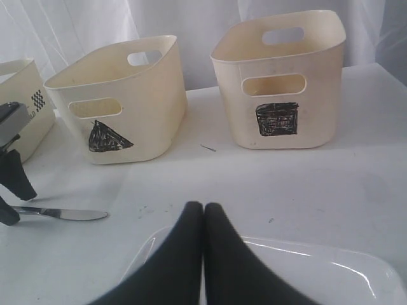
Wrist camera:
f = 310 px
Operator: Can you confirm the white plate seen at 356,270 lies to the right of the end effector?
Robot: yes
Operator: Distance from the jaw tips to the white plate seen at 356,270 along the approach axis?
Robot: 14 cm
